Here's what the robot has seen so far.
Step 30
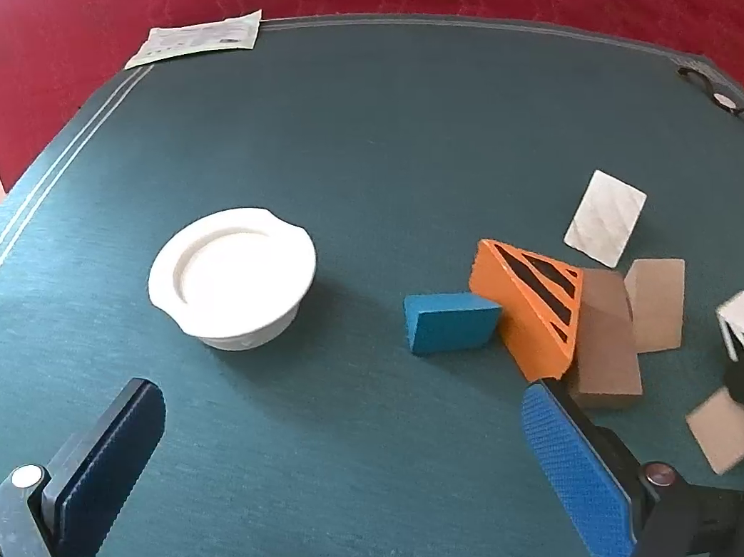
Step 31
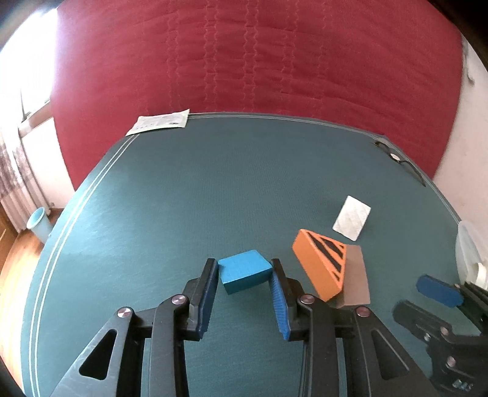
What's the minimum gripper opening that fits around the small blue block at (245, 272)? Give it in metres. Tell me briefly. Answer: The small blue block at (245, 272) measures 0.031 metres across.
